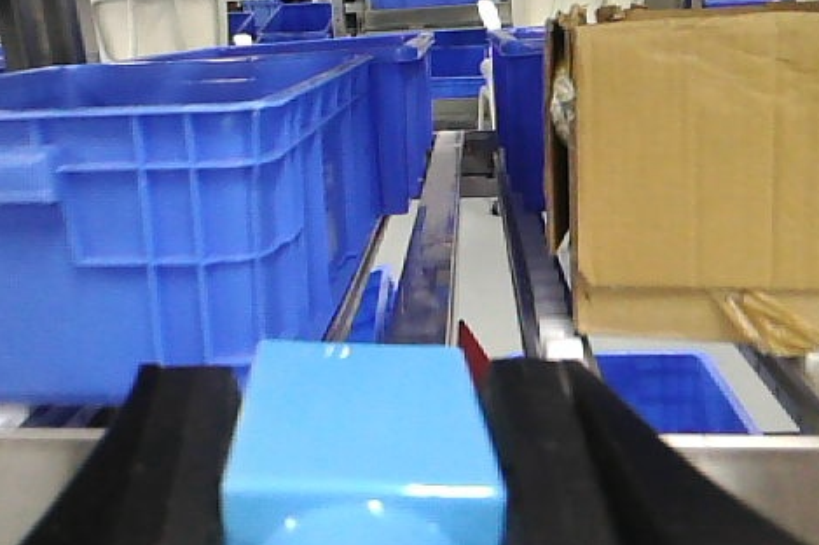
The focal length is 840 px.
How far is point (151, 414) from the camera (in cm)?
9.5
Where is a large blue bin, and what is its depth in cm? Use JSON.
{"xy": [61, 220], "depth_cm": 44.3}
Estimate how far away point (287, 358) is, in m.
0.111
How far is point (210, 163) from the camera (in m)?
0.425
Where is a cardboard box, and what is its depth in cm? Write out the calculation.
Location: (741, 166)
Edges: (729, 9), (729, 341)
Span in the image = 341 - 9 = 332 px
Physical span: about 19.9 cm
Depth = focal length * physical span / span in the image = 840 * 19.9 / 332 = 50.3 cm
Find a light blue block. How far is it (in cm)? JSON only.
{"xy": [365, 463], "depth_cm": 9.1}
